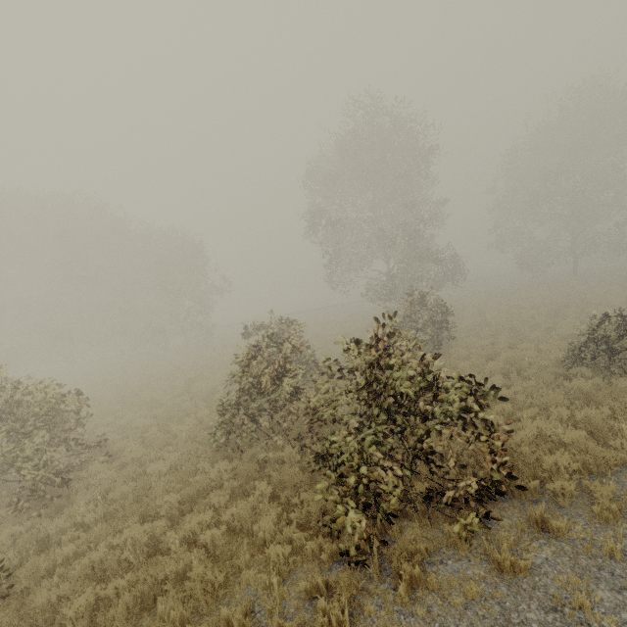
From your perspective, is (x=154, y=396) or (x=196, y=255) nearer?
(x=154, y=396)

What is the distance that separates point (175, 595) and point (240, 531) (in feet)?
5.25

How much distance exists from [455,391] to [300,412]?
14.8ft

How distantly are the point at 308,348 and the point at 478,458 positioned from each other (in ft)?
26.2

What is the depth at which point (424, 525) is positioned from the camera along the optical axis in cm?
569

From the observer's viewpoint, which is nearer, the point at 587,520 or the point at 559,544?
the point at 559,544

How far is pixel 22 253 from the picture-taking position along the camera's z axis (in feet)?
94.7

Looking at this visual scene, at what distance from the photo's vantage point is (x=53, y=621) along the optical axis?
16.9ft

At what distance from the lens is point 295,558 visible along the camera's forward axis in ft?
18.0

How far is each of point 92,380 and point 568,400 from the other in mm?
27568

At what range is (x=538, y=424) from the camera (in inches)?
302

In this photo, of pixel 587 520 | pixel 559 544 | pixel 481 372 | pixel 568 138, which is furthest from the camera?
pixel 568 138

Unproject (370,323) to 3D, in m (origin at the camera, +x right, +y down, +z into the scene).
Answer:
(4.74, 0.85, 25.91)

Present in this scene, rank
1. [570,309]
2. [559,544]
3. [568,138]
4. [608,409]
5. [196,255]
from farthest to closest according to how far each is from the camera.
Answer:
[568,138] → [196,255] → [570,309] → [608,409] → [559,544]

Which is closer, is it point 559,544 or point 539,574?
point 539,574

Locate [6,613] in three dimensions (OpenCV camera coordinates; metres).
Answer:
(-5.22, 5.10, 5.33)

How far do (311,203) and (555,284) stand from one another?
2505 cm

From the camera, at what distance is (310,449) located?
8.61 metres

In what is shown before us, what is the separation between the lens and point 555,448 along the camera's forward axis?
7219 mm

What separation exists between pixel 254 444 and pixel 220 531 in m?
3.37

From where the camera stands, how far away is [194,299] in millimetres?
29000

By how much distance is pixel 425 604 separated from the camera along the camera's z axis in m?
4.33
